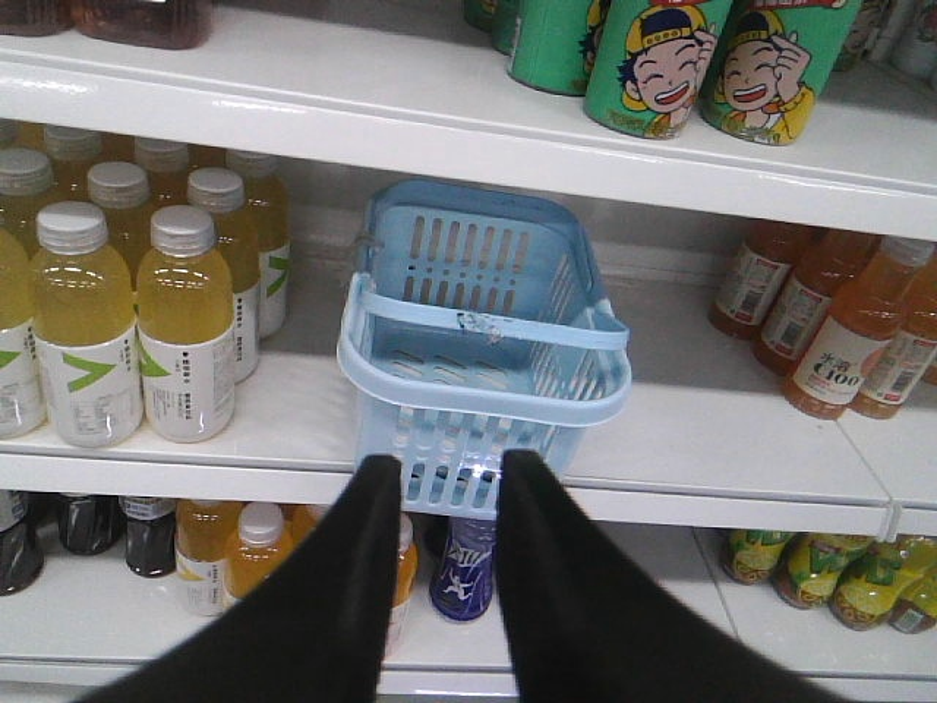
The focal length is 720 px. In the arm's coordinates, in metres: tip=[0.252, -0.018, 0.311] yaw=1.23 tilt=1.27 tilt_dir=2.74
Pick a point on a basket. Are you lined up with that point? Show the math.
Basket: pixel (469, 431)
Spot straight below the gripper: below the image
Error right in the image ≈ 0.069 m
Error up in the image ≈ 0.256 m
Image right, in the arm's axes = (cos(yaw), sin(yaw)) = (cos(1.23), sin(1.23)) = (0.334, 0.942)
Image up, in the arm's axes = (-sin(yaw), cos(yaw)) = (-0.942, 0.334)
Move = error right · image right + error up · image up = 0.069 · (0.334, 0.942) + 0.256 · (-0.942, 0.334) = (-0.218, 0.151) m
New position = tip + move = (0.252, -0.018) + (-0.218, 0.151) = (0.034, 0.133) m
Distance to move = √((-0.218)² + 0.151²) = 0.265 m
Lined up (within 0.02 m)? 0.265 ≥ 0.02, so no
